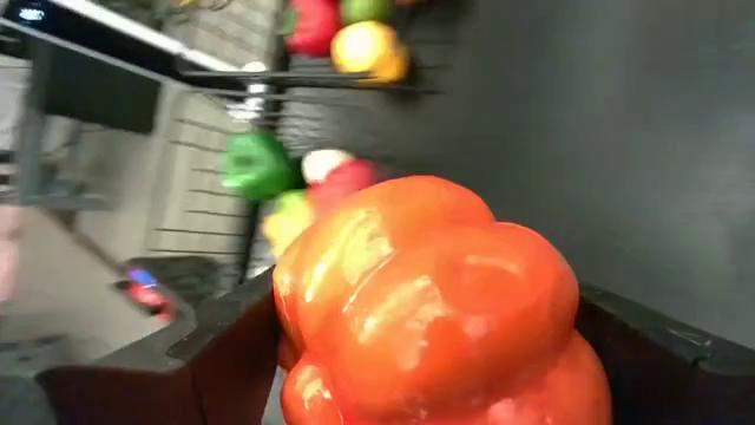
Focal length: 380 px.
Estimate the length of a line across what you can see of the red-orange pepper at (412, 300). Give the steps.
Real span ≈ 6.3 cm
Edges: (275, 300), (578, 300)
Span in pixels = 578 - 275 = 303 px
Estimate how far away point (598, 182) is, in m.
0.291
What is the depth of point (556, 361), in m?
0.071
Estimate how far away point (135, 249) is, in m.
2.561
